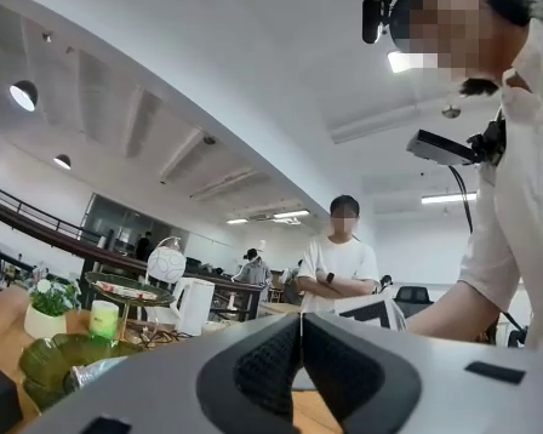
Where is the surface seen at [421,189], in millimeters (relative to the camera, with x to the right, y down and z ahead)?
(3087, -609, 3068)

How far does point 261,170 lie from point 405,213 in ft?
12.55

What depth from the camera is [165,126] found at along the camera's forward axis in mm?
3447

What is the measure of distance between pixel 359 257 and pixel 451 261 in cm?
354.4

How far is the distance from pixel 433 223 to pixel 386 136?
2.50 metres

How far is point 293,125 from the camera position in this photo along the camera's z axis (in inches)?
84.54

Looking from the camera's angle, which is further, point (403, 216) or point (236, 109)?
point (403, 216)

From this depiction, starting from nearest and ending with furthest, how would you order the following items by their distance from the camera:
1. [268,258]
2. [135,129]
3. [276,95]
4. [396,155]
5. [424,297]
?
[424,297], [276,95], [396,155], [135,129], [268,258]

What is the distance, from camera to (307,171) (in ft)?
7.39

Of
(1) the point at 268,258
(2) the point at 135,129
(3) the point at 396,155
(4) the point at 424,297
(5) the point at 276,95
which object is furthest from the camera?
(1) the point at 268,258

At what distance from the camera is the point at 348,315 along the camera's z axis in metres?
0.16

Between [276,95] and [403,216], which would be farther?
[403,216]

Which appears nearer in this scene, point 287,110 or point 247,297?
point 247,297

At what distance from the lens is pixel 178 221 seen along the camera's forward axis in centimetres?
544.1

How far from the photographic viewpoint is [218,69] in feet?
4.70

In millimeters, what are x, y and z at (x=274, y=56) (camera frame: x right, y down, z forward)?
(-19, -2001, 1886)

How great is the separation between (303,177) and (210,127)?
1.18 m

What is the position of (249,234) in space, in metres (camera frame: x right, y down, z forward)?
(-0.739, 0.572, 5.994)

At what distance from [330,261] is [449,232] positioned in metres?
3.87

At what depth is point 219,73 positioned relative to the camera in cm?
144.3

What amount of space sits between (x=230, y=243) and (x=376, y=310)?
599.7 centimetres

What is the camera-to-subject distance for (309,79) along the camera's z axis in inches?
82.92

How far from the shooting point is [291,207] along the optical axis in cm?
497.3
